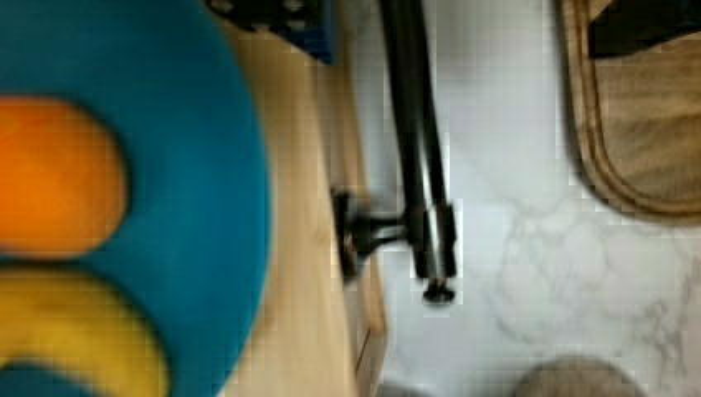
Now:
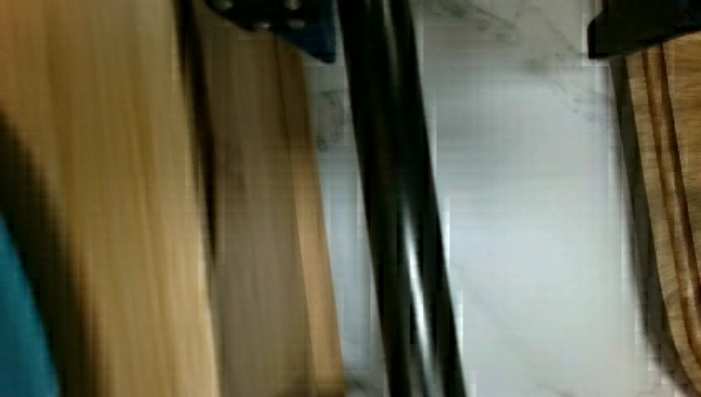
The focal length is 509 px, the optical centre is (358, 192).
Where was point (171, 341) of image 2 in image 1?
[294, 121]
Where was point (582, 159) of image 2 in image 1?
[528, 41]
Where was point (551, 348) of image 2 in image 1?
[505, 171]
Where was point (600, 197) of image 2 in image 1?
[540, 67]
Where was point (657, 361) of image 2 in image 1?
[574, 175]
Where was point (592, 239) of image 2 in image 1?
[534, 96]
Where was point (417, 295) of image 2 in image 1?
[416, 111]
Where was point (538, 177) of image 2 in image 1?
[498, 55]
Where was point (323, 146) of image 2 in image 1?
[347, 40]
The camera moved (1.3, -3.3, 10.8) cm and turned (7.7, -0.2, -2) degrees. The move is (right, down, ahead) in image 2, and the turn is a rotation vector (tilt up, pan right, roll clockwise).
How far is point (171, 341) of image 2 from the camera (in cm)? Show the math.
Match in image 1: (294, 121)
Lens distortion: small
With the camera's turn undone = (294, 121) rotated by (-7.7, 0.2, 2) degrees = (298, 188)
Disparity in y = 188 − 341 = -153 px
Pixels from centre = 188 − 192 = -4 px
Depth = (focal length × move down − pixels from centre × move ahead) ÷ disparity = (509 × (-3.3) − (-4) × 10.8) ÷ (-153) = (-1679.7 − (-43.2)) ÷ (-153) = -1636.5 ÷ (-153) = 10.7 cm
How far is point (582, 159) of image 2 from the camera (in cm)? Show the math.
Match in image 1: (528, 41)
Lens distortion: small
With the camera's turn undone = (528, 41) rotated by (-7.7, 0.2, 2) degrees = (529, 119)
Disparity in x = 529 − 582 = -53 px
Pixels from centre = 529 − 358 = 171 px
Depth = (focal length × move right − pixels from centre × move ahead) ÷ disparity = (509 × 1.3 − 171 × 10.8) ÷ (-53) = (661.7 − 1846.8) ÷ (-53) = -1185.1 ÷ (-53) = 22.4 cm
